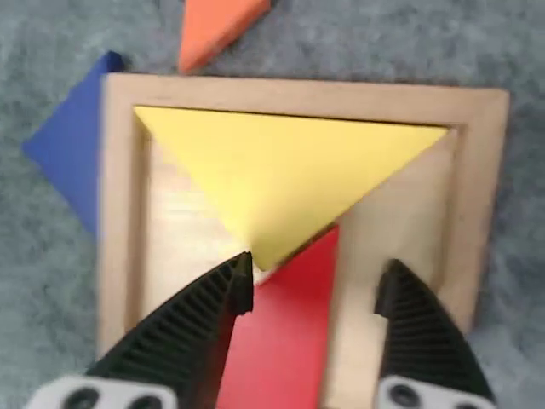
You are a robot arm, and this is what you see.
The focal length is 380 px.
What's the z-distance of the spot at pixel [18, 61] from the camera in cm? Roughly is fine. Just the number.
13
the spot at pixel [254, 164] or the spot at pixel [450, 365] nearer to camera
spot at pixel [450, 365]
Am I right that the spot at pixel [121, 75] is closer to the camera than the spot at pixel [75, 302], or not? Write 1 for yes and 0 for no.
1
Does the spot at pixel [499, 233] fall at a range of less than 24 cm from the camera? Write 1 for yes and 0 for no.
1
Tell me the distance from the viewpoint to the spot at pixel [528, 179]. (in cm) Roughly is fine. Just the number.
11
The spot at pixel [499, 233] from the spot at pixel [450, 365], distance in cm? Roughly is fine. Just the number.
5
